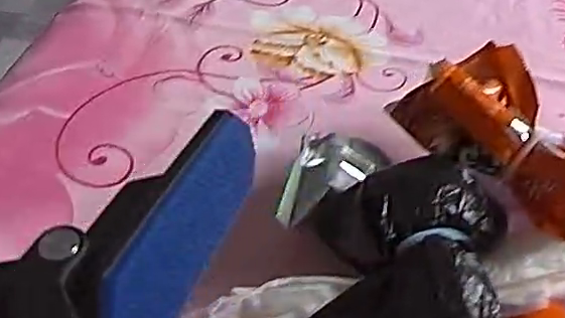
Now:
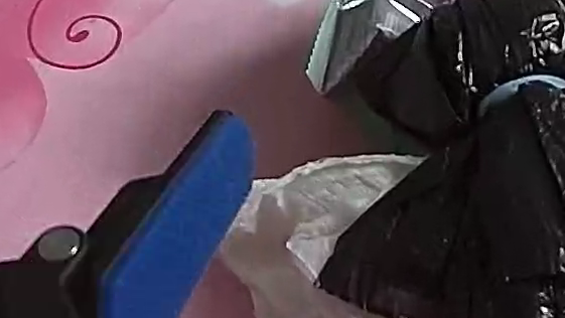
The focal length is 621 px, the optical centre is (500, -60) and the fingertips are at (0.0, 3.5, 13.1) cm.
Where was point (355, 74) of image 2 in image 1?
[312, 217]
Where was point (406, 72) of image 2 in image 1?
[348, 219]
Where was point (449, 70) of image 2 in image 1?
[376, 222]
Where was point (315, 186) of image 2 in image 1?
[280, 295]
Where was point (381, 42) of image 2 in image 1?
[332, 195]
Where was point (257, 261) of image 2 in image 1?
out of view
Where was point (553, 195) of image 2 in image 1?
[437, 313]
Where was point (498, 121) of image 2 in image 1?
[406, 260]
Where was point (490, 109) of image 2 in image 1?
[403, 251]
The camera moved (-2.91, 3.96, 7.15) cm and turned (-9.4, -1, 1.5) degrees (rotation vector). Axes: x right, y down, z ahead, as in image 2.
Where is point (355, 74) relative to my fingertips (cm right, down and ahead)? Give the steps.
Match in image 1: (312, 217)
Lens distortion: too large to triangulate
Depth ≈ 19.4 cm
Right of the camera ≈ -4.7 cm
Down from the camera ≈ 4.4 cm
From the fingertips = (right, down, depth) - fingertips = (-4.7, 4.4, 19.4) - (0.0, 3.5, 13.1) = (-4.7, 0.9, 6.3) cm
Between the fingers? no
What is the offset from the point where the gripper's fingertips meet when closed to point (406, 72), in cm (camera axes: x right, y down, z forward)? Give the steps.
Match in image 1: (348, 219)
Lens distortion: too large to triangulate
Depth ≈ 18.5 cm
Right of the camera ≈ -2.9 cm
Down from the camera ≈ 4.1 cm
From the fingertips = (right, down, depth) - fingertips = (-2.9, 4.1, 18.5) - (0.0, 3.5, 13.1) = (-2.9, 0.6, 5.4) cm
Between the fingers? no
